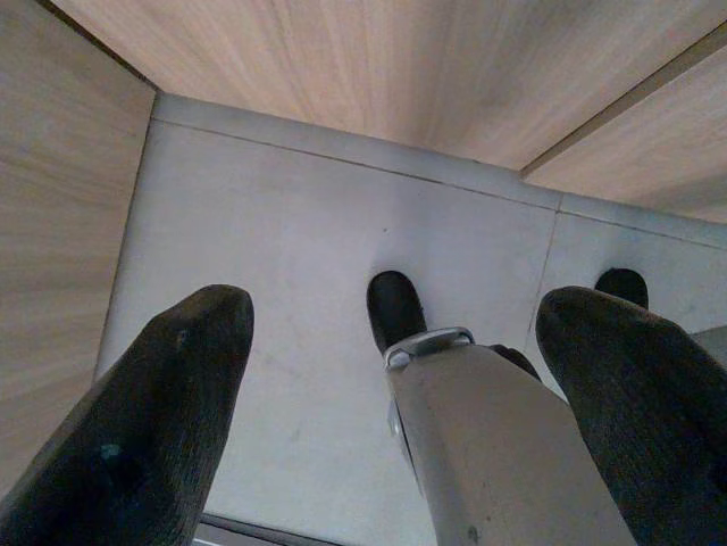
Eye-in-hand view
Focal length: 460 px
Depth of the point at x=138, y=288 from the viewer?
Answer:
Around 64.8 cm.
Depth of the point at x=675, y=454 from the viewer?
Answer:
Around 6.2 cm.
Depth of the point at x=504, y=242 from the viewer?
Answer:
Around 62.7 cm.
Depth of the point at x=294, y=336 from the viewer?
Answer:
Around 64.5 cm.
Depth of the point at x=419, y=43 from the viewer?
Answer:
Around 31.4 cm.
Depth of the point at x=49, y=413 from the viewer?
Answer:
Around 55.4 cm.
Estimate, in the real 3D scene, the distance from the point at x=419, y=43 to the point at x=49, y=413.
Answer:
Looks like 58.3 cm.
